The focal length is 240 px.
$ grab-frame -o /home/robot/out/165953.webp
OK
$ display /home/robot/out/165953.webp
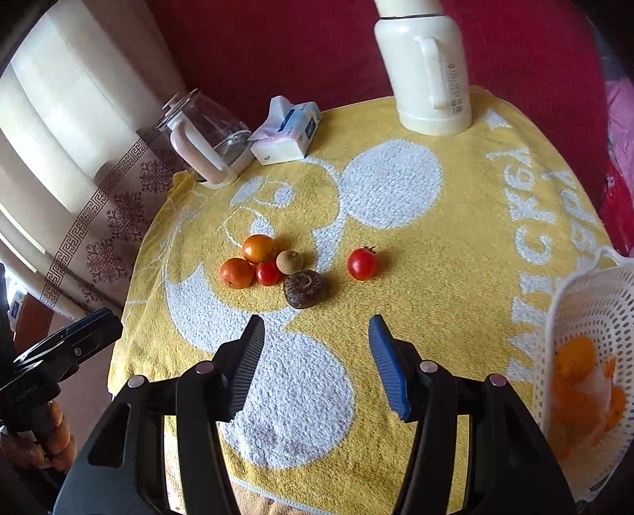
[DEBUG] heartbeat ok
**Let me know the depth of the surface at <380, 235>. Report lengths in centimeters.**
25.1 centimetres.

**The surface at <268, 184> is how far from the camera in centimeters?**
38.0 centimetres.

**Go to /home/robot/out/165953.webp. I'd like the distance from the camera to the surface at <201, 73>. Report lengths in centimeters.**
72.4 centimetres.

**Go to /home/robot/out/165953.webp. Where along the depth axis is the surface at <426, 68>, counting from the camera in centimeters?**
19.2 centimetres.

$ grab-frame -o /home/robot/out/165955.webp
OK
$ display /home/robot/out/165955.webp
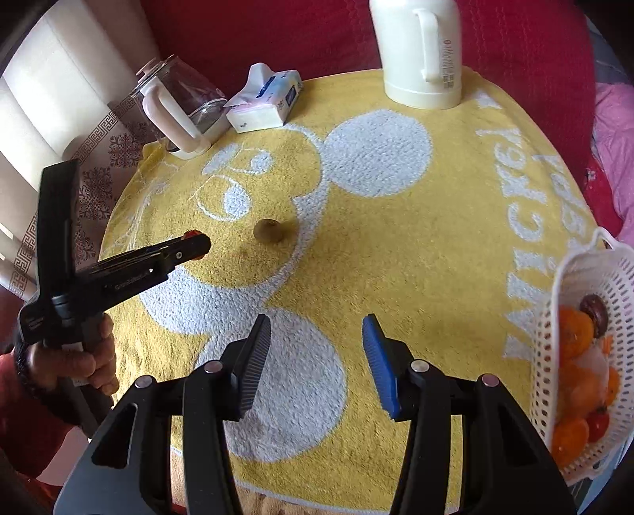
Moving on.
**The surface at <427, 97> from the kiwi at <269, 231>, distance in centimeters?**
28.4 centimetres.

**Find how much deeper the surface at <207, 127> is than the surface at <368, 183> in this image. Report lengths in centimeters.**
10.8 centimetres.

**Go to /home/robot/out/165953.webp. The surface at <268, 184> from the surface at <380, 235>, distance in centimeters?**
21.8 centimetres.

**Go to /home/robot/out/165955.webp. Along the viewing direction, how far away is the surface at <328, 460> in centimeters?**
14.2 centimetres.

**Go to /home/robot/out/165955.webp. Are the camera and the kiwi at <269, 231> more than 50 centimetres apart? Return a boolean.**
False

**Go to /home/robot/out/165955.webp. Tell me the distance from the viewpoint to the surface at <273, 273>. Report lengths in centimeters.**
23.1 centimetres.

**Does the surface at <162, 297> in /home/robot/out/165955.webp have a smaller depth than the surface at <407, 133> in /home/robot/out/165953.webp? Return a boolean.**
True

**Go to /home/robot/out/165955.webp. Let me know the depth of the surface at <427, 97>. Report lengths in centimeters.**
25.7 centimetres.

